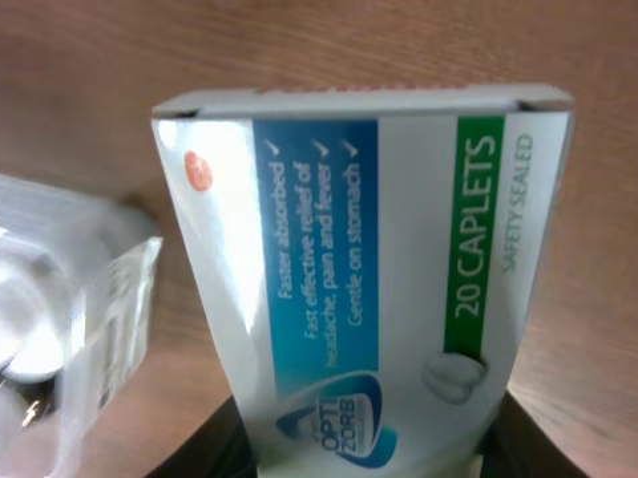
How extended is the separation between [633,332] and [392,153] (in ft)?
0.961

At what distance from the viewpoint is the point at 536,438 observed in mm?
62

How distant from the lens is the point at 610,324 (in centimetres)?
26.0

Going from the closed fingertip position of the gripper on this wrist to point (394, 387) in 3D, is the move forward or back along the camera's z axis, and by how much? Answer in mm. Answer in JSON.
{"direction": "back", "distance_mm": 31}

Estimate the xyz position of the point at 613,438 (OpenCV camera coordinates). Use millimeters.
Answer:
(203, 138, 282)

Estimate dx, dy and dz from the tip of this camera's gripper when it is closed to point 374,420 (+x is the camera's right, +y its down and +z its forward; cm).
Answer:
(0.2, -0.7, -2.9)

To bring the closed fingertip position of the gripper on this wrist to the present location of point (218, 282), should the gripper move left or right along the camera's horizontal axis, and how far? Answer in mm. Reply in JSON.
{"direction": "left", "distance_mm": 20}

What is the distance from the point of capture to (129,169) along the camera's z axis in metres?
0.267

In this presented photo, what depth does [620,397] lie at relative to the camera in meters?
0.273

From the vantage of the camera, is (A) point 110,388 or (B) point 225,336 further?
(A) point 110,388

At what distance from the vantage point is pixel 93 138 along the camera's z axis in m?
0.265

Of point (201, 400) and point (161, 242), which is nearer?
point (161, 242)

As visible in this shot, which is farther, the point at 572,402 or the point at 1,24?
the point at 572,402

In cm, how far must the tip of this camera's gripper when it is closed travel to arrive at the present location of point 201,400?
24.4

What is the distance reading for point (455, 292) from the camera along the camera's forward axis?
56mm

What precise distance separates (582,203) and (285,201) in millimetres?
248

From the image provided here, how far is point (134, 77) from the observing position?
252 millimetres

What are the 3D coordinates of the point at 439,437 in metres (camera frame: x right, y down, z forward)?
(0.019, 0.031, 0.067)

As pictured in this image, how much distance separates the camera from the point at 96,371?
22.4cm

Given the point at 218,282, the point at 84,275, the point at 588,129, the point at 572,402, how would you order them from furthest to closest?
1. the point at 572,402
2. the point at 588,129
3. the point at 84,275
4. the point at 218,282

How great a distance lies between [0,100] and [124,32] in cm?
8.7

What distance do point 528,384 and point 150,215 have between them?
0.267 meters

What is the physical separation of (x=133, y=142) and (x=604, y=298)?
30.2 centimetres

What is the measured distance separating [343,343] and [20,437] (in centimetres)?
22.1

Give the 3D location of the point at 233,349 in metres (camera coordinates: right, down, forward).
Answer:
(-0.012, 0.016, 0.064)

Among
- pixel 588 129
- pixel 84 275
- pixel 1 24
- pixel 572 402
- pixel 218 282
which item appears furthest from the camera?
pixel 572 402

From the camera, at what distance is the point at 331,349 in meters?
0.062
